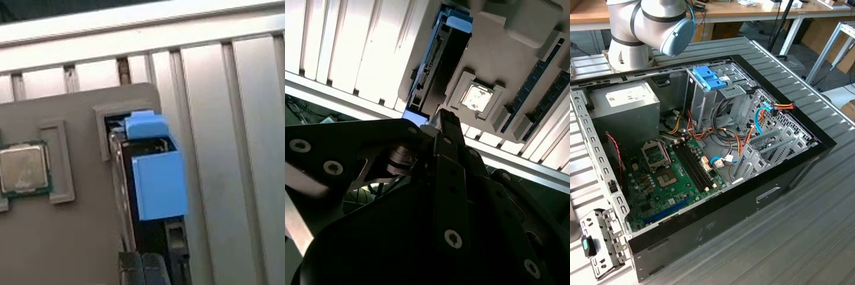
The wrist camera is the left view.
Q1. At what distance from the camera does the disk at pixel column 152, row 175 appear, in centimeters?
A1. 19.1 cm

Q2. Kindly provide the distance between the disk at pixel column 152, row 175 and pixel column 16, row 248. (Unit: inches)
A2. 7.4 in

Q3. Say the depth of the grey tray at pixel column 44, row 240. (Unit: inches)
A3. 13.5 in

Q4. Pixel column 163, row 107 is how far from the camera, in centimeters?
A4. 35.0 cm

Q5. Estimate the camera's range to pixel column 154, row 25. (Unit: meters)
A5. 0.344 m

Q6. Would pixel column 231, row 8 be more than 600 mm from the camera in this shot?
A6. No

